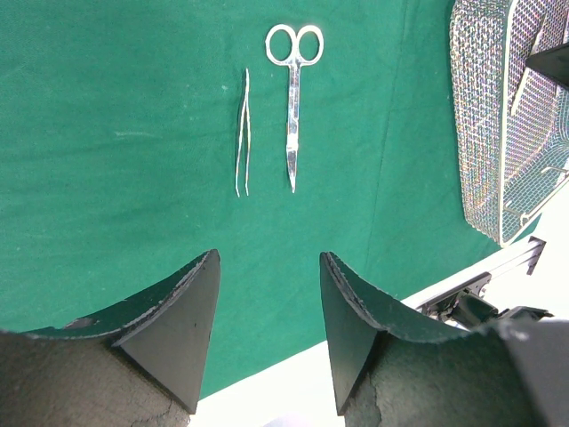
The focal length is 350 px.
The camera is separated from the surface at (432, 309) by 60.7 centimeters.
As the crow flies, the surface at (432, 309) to the surface at (512, 298) is 37.6 centimeters.
The camera is separated from the surface at (136, 358) by 6.6 centimeters.
Measured from the camera, the closer of the surface at (512, 298) and the surface at (255, 92) is the surface at (255, 92).
